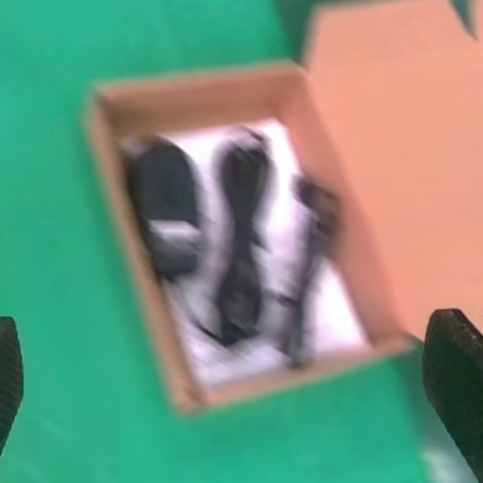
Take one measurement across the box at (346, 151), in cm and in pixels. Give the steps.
True span ~ 26.3 cm
Endpoints: (309, 38), (410, 344)
Span in pixels = sqrt((410 - 309)**2 + (344 - 38)**2) = 322 px
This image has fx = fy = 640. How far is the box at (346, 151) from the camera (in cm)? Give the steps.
Distance from the camera = focal length * true span / span in pixels = 640 * 26.3 / 322 = 52.3 cm
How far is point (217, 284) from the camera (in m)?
0.481
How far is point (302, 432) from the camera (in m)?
0.486
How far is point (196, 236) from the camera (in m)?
0.474
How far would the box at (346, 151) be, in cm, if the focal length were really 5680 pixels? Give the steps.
Distance from the camera = focal length * true span / span in pixels = 5680 * 26.3 / 322 = 463.9 cm
